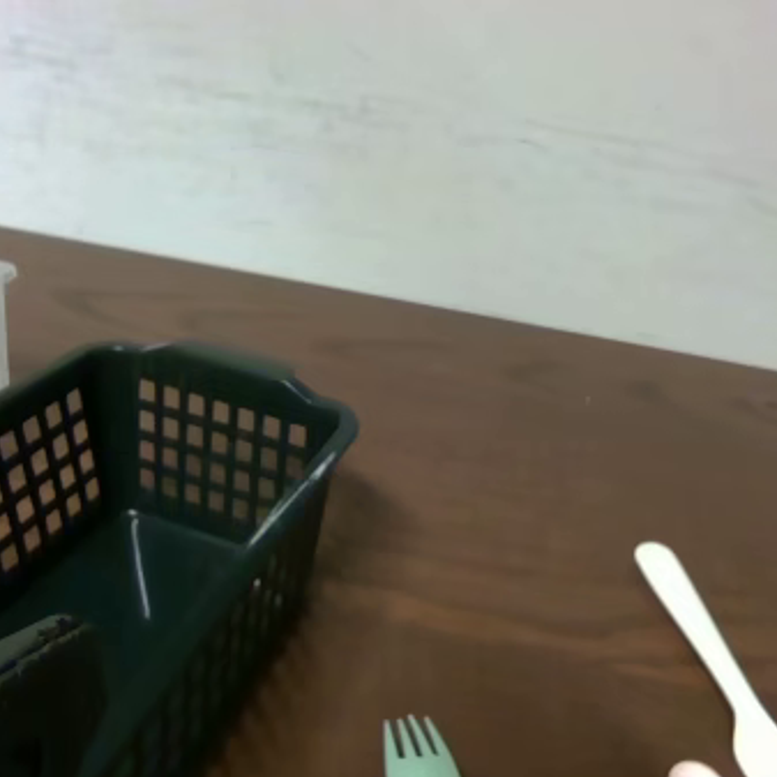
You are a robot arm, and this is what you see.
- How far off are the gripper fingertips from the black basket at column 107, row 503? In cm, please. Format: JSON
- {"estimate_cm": 28.7}
